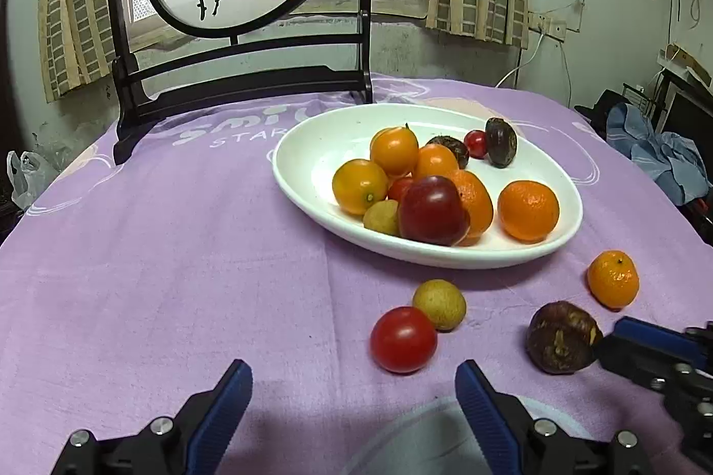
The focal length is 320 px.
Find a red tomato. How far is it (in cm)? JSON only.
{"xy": [402, 339], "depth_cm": 13.1}
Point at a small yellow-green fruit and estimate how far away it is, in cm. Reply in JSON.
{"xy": [438, 303], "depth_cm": 14.8}
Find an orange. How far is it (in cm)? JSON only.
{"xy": [613, 279], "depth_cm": 15.8}
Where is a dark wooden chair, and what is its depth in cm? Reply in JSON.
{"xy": [240, 82], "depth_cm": 34.6}
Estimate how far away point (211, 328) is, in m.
0.156
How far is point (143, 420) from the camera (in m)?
0.119
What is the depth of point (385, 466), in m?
0.115
